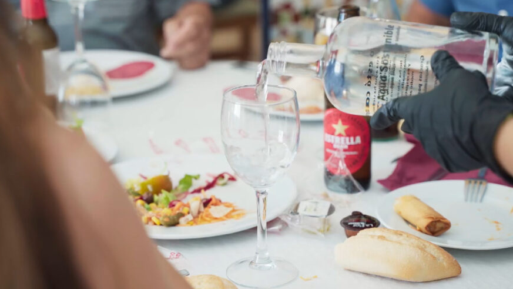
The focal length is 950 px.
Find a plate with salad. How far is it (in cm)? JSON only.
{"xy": [195, 196], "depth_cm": 110.8}
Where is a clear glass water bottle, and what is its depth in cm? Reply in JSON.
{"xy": [382, 60], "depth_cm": 95.8}
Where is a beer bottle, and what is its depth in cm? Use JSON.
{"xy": [346, 139], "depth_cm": 109.7}
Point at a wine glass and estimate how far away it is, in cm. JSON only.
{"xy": [261, 166], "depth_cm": 93.1}
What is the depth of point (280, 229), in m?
1.038
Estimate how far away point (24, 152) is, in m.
0.673
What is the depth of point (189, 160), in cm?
121.2
